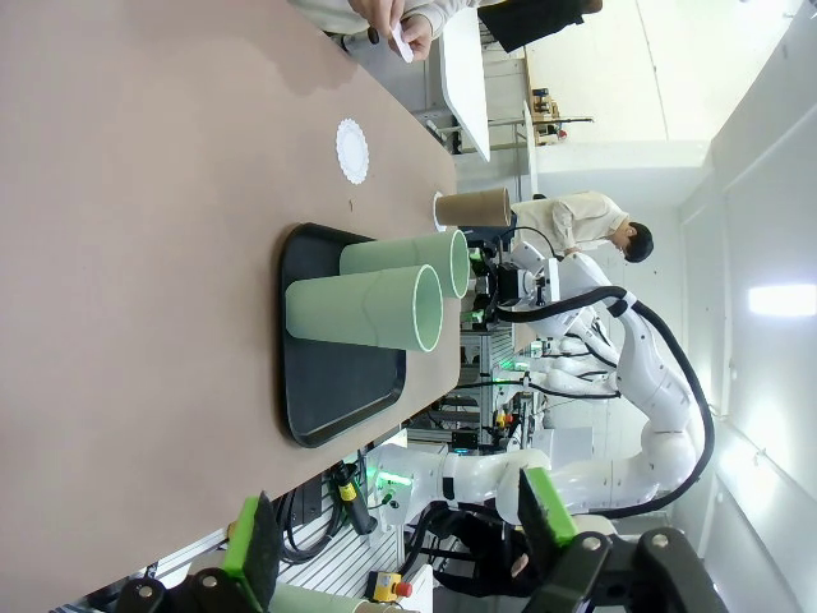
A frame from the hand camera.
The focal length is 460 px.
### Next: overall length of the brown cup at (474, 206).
0.166 metres

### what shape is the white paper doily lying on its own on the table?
It's round with a scalloped edge.

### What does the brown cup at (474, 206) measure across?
0.076 metres

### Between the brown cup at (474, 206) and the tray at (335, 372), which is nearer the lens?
The tray

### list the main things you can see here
Light green cups, a brown cup, a black tray, a white doily, a brown table, white robot arms, gripper fingers with green parts, and people.

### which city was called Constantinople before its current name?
Istanbul was formerly called Constantinople.

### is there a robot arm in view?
Yes, a white robot arm is in view.

